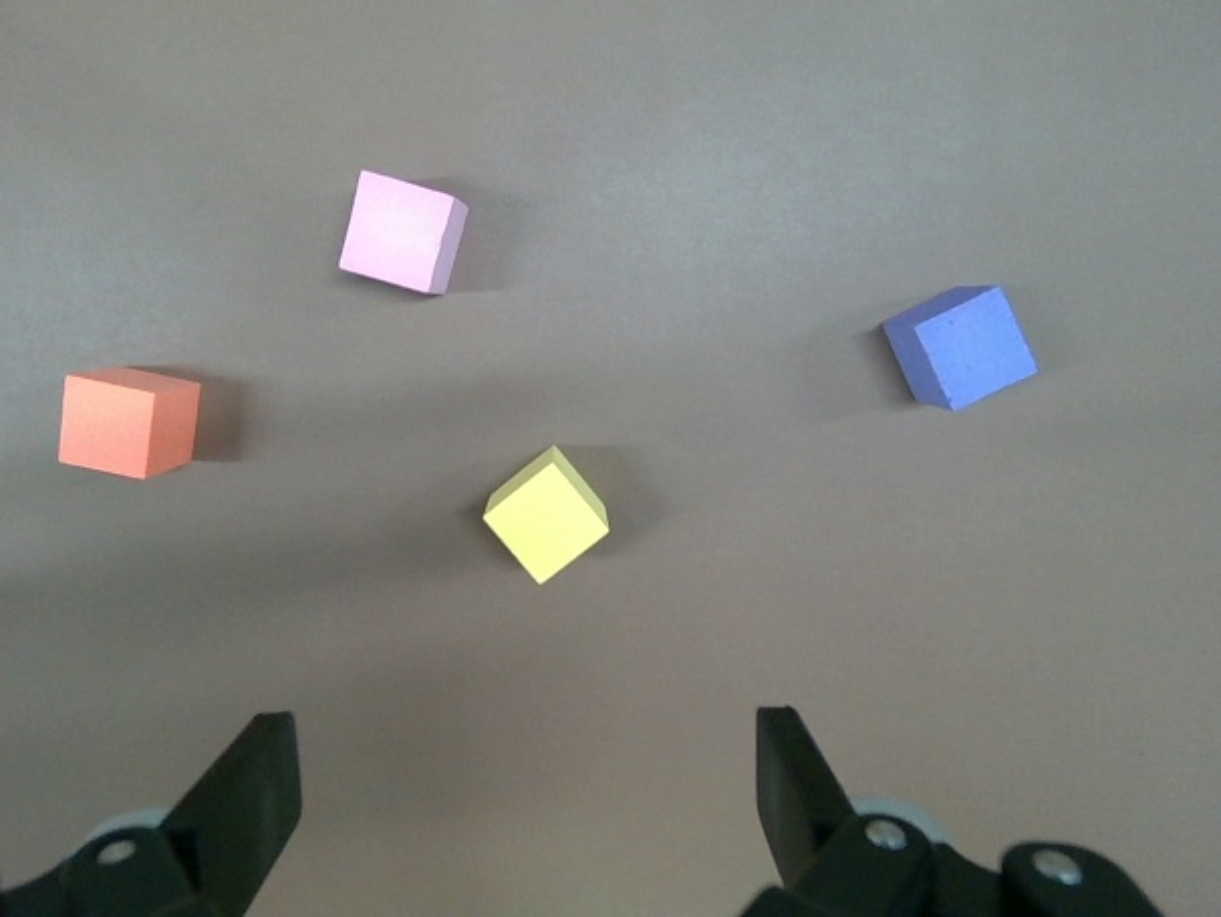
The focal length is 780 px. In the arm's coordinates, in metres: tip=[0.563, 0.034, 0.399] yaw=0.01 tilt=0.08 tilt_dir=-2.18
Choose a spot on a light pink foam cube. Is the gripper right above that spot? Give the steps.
Light pink foam cube: at (403, 226)
Where the gripper would land: (585, 419)
Offset right in the picture ≈ -0.109 m
Offset up in the picture ≈ 0.131 m
Picture right, in the arm's axes = (cos(yaw), sin(yaw)) = (cos(0.01), sin(0.01)) = (1.000, 0.010)
Picture up, in the arm's axes = (-sin(yaw), cos(yaw)) = (-0.010, 1.000)
Move = offset right × picture right + offset up × picture up = -0.109 × (1.000, 0.010) + 0.131 × (-0.010, 1.000) = (-0.110, 0.130) m
New position = tip + move = (0.563, 0.034) + (-0.110, 0.130) = (0.453, 0.164) m
Distance to move = √((-0.110)² + 0.130²) = 0.170 m
Lined up (within 0.02 m)? 0.170 ≥ 0.02, so no
